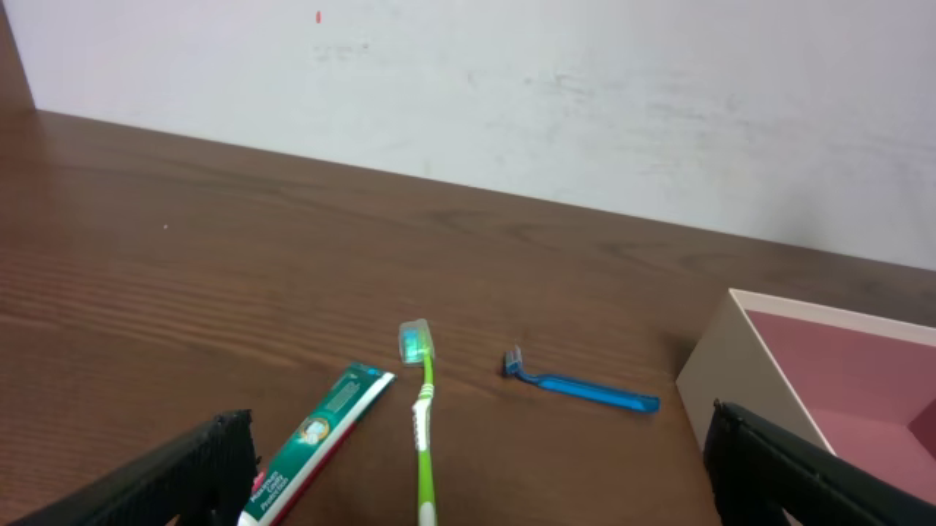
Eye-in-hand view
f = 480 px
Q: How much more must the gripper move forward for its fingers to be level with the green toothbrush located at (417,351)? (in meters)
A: 0.200 meters
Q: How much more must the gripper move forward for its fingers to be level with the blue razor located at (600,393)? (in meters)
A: 0.188 meters
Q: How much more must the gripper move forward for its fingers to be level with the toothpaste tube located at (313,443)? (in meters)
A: 0.112 meters
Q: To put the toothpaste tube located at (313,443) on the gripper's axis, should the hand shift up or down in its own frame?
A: Down
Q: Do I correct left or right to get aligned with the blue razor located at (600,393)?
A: Right
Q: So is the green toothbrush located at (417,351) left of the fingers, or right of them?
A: Left
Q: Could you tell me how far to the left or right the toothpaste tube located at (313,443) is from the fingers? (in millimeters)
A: Left 83 millimeters
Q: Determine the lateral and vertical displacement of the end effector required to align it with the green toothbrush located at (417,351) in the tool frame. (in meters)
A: Left 0.038 meters and down 0.129 meters
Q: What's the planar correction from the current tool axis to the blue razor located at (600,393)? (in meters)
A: Right 0.090 meters and down 0.156 meters
